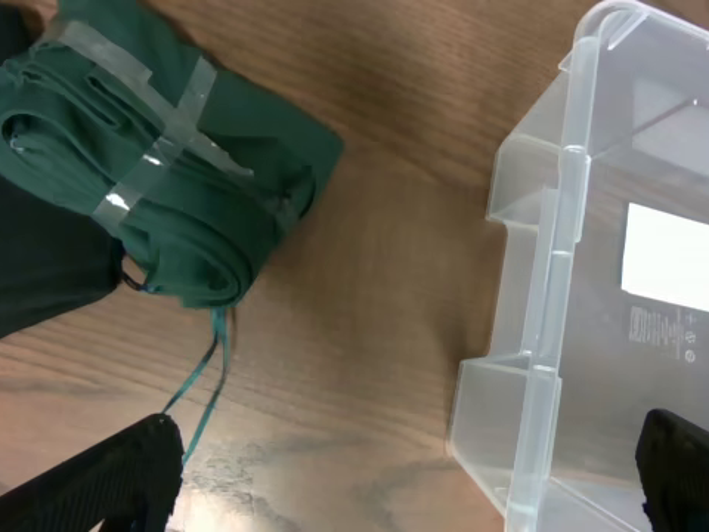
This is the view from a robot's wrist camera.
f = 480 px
(1) Going 0.07 meters along the direction the fingers point: short of the green garment at (49, 118) still?
Solution: Yes.
(2) Robot, how far are your fingertips from the black garment at (22, 257)? Tell me briefly.
Solution: 0.248 meters.
(3) For alignment with the green garment at (49, 118), what lateral step should the arm take? Tell me briefly.
Solution: My estimate is 0.159 meters left.
